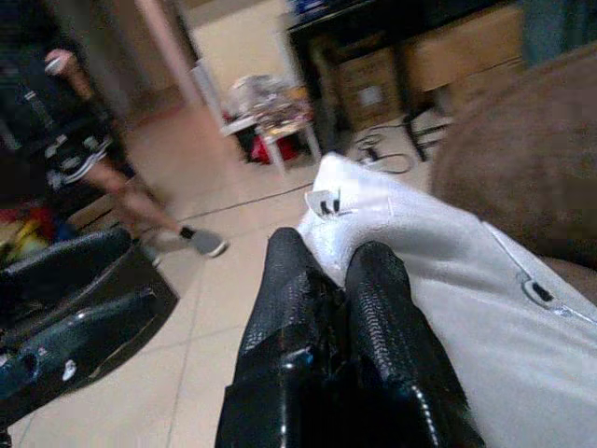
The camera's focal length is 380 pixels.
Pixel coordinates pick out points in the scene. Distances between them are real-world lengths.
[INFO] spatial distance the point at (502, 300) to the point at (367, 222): 1.8 inches
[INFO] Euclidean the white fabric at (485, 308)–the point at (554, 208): 24.6 inches
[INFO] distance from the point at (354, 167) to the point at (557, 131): 22.8 inches
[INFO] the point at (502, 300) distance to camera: 4.3 inches
